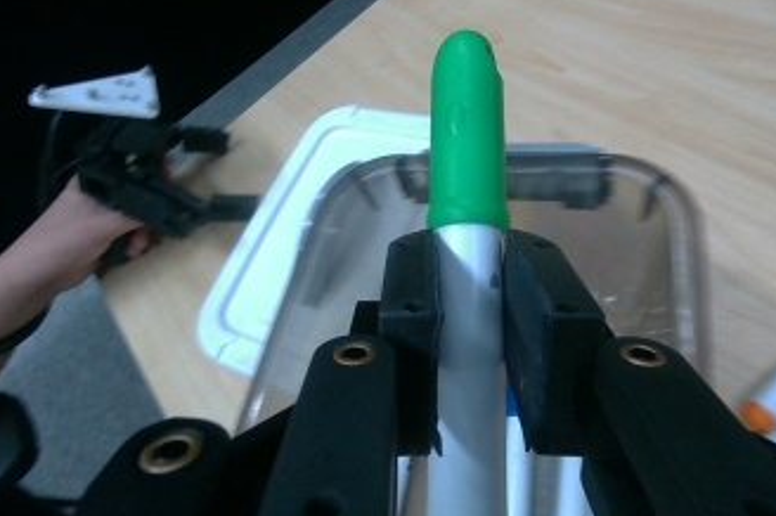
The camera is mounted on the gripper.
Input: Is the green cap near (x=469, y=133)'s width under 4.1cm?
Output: Yes.
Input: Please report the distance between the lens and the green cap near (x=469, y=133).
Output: 11.8cm.
